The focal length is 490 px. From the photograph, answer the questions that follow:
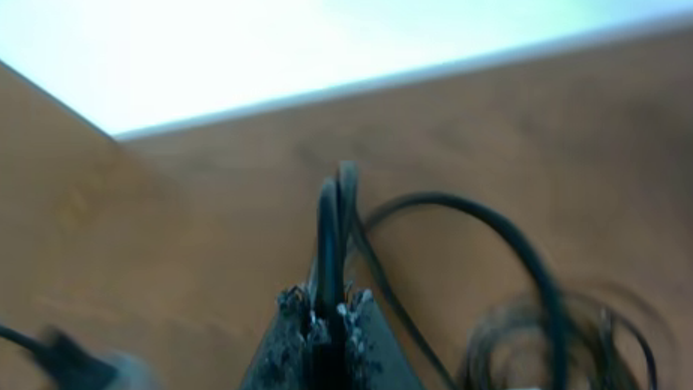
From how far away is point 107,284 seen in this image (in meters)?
0.747

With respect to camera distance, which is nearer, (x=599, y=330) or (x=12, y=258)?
(x=599, y=330)

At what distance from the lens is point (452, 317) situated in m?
0.464

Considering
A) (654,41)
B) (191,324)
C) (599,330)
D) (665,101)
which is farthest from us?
(191,324)

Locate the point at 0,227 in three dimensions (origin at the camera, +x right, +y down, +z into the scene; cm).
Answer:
(-59.0, 5.6, 79.6)

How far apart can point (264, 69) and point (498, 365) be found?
1.577 feet

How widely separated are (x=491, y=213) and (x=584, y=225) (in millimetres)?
83

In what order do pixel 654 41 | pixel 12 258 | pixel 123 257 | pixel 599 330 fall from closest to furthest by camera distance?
1. pixel 599 330
2. pixel 654 41
3. pixel 123 257
4. pixel 12 258

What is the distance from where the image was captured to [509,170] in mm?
506

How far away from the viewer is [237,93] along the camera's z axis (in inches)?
29.59

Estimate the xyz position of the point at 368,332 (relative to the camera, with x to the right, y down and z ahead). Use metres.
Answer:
(0.003, 0.022, 0.080)

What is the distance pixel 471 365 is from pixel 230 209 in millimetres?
396

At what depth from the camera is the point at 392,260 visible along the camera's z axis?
524 millimetres

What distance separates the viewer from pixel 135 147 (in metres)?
0.915

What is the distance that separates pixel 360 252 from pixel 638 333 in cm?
26.4

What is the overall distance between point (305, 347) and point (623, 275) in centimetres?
41.0

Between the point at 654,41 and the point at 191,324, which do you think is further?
the point at 191,324

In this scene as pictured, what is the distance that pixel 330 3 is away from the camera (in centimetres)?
55.2

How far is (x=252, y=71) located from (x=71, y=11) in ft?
0.889

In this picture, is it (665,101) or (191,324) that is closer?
(665,101)

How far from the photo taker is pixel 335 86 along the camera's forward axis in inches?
27.09

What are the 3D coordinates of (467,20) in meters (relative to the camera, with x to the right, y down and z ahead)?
(0.134, -0.195, 0.539)

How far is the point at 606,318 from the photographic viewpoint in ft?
1.322
